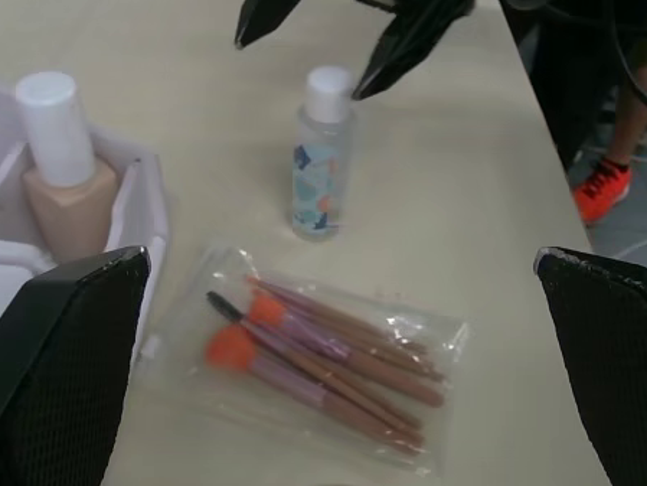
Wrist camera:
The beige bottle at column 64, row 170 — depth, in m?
0.231
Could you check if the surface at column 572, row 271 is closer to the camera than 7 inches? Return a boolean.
true
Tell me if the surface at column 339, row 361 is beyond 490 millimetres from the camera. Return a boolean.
false
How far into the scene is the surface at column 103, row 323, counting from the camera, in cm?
7.8
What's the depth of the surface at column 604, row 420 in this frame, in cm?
8.4
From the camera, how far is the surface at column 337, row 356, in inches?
10.8
